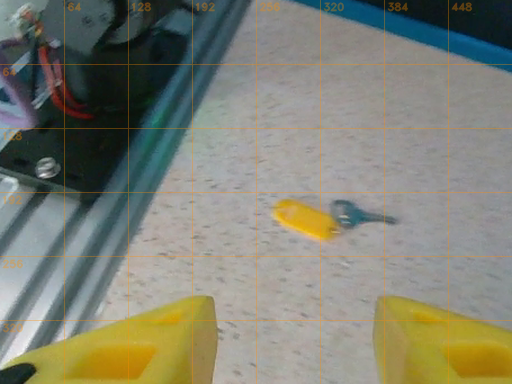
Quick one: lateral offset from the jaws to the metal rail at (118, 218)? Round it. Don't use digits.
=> Eleven centimetres left
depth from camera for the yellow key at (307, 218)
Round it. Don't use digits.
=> Thirty-two centimetres
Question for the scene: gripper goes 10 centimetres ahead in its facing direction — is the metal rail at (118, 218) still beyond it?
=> Yes
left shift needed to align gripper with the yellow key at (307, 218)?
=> No
